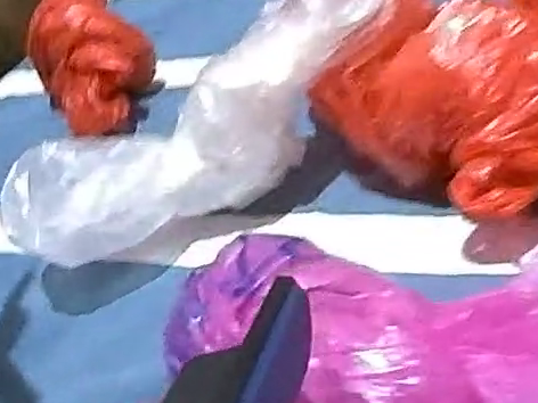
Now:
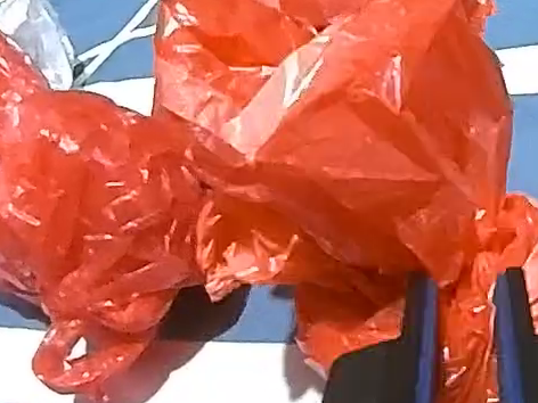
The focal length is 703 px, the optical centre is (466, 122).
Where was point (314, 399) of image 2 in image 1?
out of view
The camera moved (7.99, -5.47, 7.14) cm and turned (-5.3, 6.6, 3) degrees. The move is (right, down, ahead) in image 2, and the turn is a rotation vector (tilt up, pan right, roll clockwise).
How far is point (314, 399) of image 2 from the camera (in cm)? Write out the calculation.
Same point in image 1: out of view, so can't triangulate
Depth by eye: about 17.0 cm
